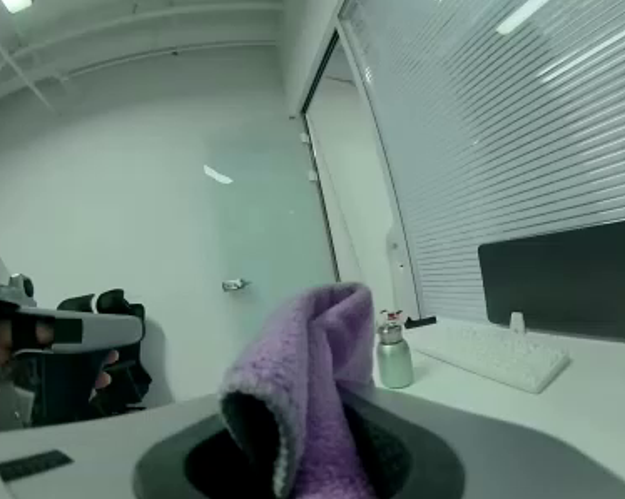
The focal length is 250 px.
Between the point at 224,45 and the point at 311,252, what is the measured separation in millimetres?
2362

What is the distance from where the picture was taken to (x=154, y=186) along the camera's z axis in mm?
1880

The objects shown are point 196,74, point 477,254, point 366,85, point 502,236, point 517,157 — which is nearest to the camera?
point 517,157

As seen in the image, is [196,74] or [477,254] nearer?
[477,254]

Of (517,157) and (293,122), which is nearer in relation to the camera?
(517,157)

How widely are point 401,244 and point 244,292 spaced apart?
4.282ft

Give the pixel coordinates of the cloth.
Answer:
(313, 393)

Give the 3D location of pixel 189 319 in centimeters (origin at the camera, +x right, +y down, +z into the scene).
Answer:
(-97.4, 55.9, 183.8)

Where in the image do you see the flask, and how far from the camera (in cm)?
(395, 352), 50.1 cm

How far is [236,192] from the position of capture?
1.985 meters

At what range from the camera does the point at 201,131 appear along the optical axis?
200.5cm

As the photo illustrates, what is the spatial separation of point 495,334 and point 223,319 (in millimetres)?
1802

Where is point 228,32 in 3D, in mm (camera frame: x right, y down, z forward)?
(-853, -2284, 2094)

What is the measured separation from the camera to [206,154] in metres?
1.987

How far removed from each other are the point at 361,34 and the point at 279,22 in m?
1.692

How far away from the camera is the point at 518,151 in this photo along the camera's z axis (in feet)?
1.786

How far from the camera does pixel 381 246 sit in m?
2.483

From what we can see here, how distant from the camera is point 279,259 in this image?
1.981m

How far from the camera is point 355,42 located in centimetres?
113.4
